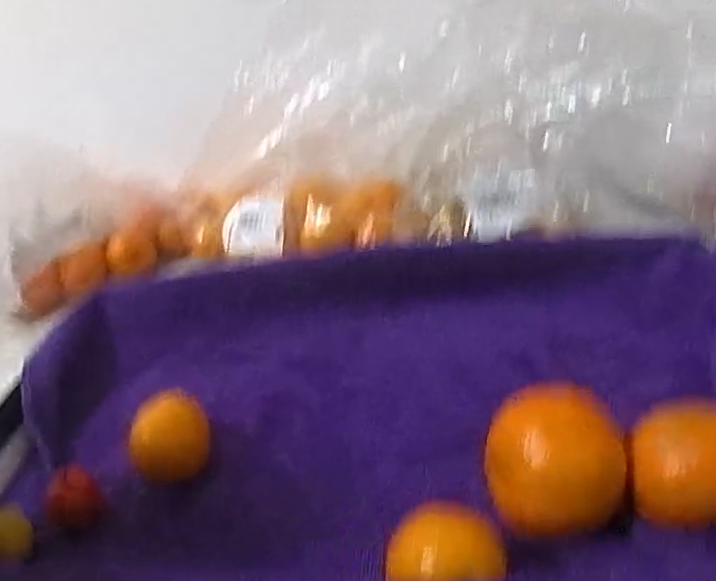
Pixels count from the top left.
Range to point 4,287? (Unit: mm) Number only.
428
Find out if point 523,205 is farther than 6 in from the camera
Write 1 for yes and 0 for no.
1
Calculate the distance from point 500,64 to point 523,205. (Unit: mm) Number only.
91
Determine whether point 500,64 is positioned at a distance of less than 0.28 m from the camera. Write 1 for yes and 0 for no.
0
